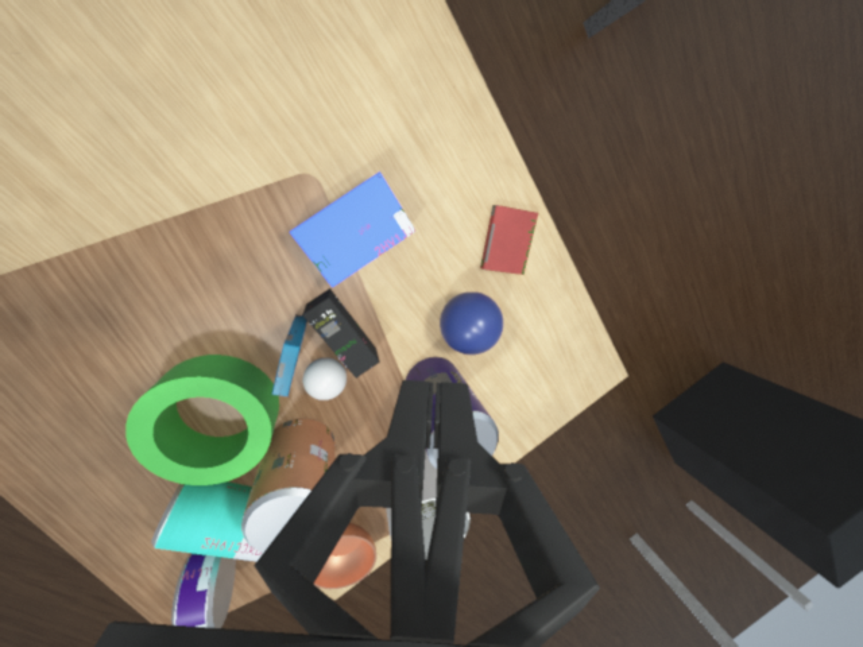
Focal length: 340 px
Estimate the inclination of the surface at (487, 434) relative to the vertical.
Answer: 89°
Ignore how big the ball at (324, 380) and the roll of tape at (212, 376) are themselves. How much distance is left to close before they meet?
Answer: 1.3 inches
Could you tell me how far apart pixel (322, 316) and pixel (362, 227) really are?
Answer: 3.4 inches
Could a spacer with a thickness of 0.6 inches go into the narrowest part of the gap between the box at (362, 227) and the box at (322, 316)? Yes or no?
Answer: no
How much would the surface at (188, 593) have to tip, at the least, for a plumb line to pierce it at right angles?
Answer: 49°
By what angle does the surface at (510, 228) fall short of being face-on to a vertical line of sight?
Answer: 0°
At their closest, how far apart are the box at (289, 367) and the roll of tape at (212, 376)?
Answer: 1.2 inches
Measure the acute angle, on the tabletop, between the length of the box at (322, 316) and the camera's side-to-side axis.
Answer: 59°
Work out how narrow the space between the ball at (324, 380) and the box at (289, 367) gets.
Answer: 0.4 inches
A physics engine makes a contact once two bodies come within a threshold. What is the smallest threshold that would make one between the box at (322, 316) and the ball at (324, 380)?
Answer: 0.3 inches
